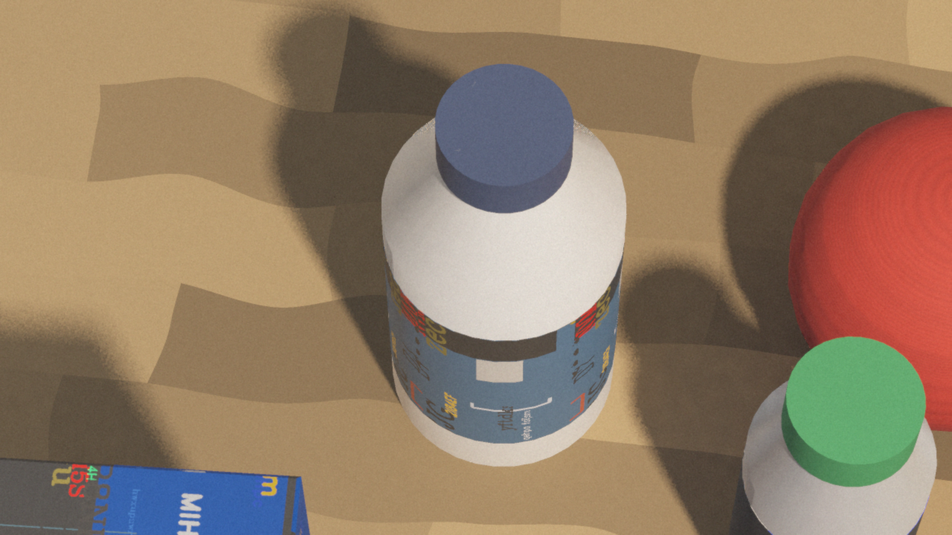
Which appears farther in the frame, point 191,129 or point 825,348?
point 191,129

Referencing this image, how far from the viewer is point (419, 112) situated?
80.5 centimetres

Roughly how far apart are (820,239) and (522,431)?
0.282 ft

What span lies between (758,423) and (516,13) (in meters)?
0.18

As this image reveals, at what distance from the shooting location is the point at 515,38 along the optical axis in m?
0.81

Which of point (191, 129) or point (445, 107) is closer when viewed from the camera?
point (445, 107)

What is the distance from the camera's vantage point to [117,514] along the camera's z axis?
587mm

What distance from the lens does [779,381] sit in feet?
2.53

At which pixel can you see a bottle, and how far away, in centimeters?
(503, 270), 67.5 centimeters

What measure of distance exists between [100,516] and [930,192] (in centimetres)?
22.8

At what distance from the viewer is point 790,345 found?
2.544 ft

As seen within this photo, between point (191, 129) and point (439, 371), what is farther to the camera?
point (191, 129)

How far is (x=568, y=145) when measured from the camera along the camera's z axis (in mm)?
657

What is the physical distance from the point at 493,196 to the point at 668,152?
0.493 feet

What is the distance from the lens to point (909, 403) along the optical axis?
0.66 meters

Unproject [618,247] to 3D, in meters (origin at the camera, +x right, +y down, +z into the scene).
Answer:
(0.032, -0.004, 0.690)

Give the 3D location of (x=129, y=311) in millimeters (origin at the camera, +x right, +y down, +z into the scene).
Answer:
(-88, 11, 780)

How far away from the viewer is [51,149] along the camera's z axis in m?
0.80
